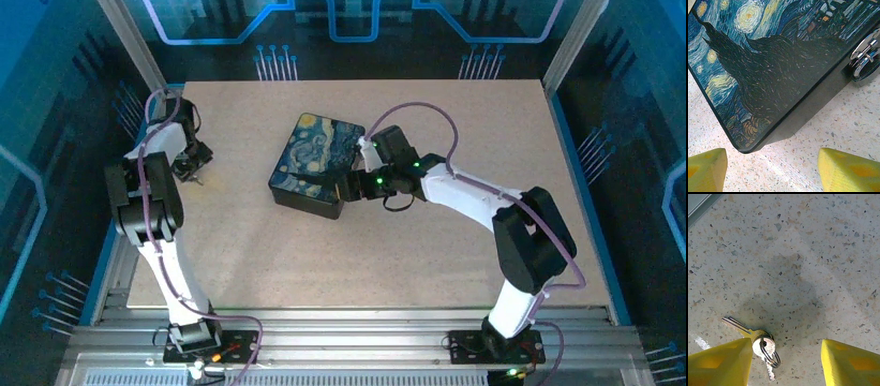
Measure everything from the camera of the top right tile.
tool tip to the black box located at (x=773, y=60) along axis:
5.2 cm.
